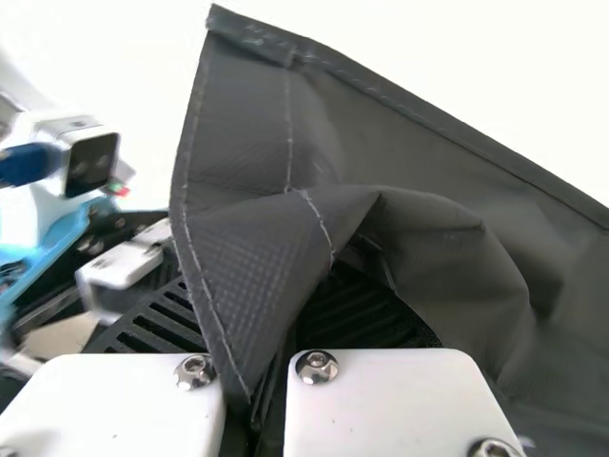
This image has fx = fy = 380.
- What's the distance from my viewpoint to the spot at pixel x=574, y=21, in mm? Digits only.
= 369
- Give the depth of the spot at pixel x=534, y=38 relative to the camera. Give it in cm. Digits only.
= 39.7
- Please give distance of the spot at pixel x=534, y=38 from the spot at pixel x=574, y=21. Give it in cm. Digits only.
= 3.6
